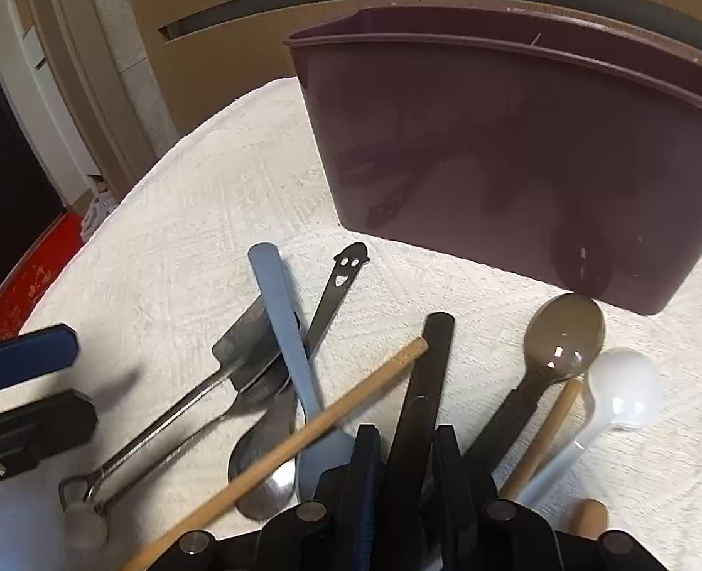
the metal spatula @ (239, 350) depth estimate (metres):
0.165
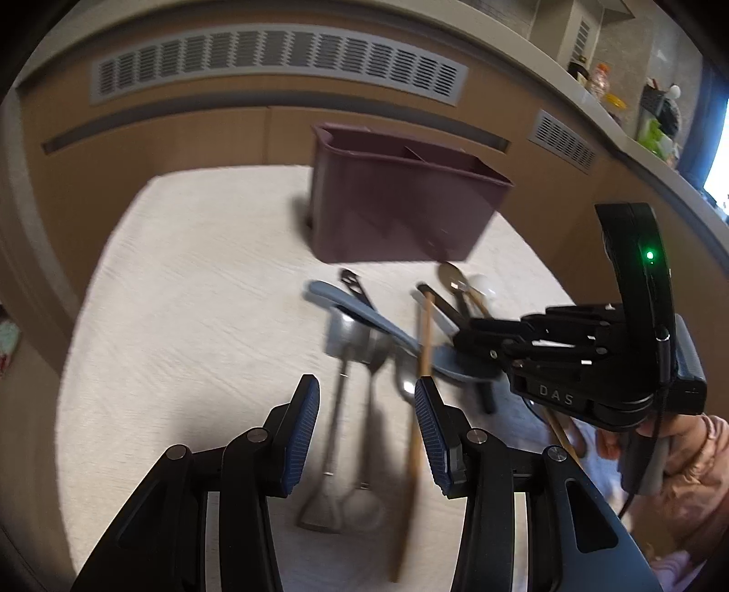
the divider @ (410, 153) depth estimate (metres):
0.241
